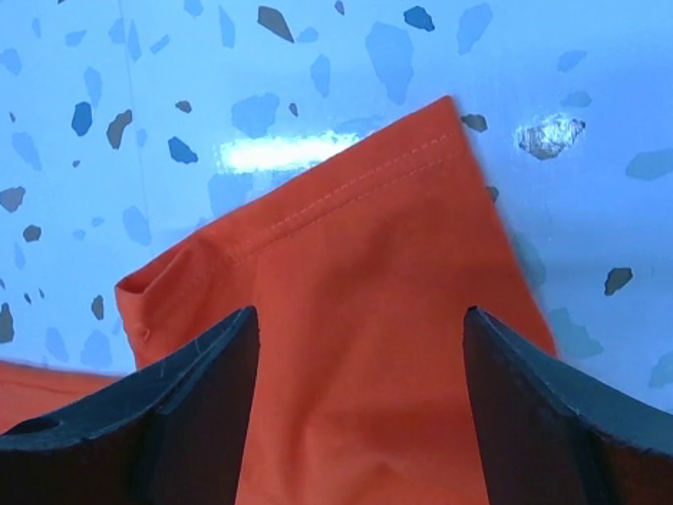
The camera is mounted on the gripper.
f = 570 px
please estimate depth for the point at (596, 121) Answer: The estimated depth of the point at (596, 121) from the camera is 162 millimetres.
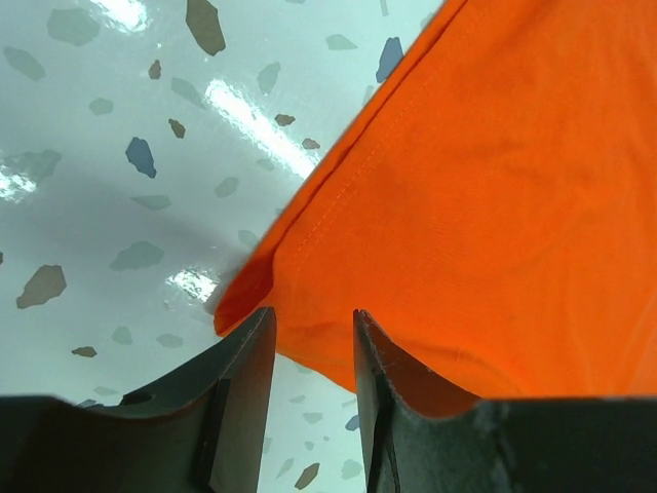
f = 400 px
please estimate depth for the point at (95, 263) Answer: The estimated depth of the point at (95, 263) from the camera is 159 millimetres.
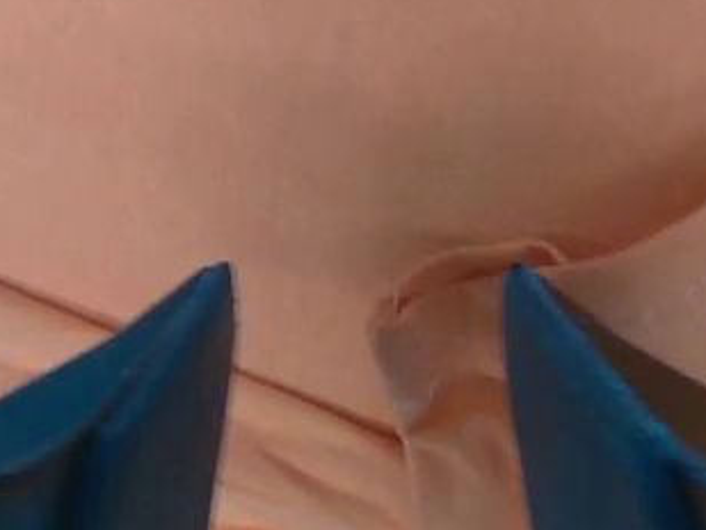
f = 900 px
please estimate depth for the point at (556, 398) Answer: The estimated depth of the point at (556, 398) from the camera is 113 millimetres.
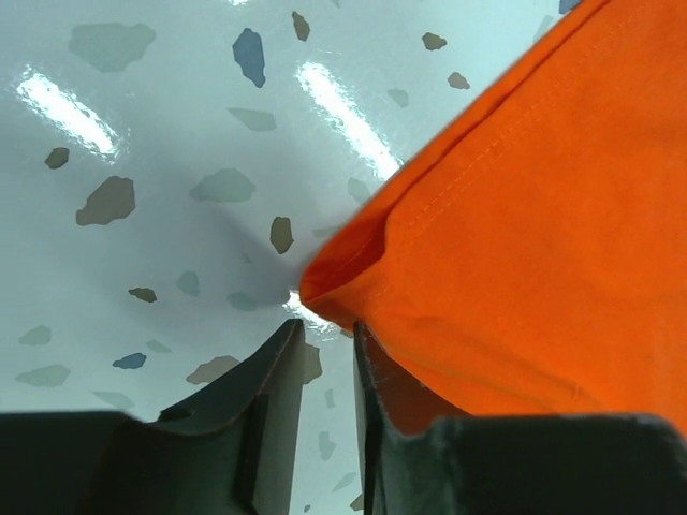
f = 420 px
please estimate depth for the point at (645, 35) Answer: The estimated depth of the point at (645, 35) from the camera is 160 millimetres.
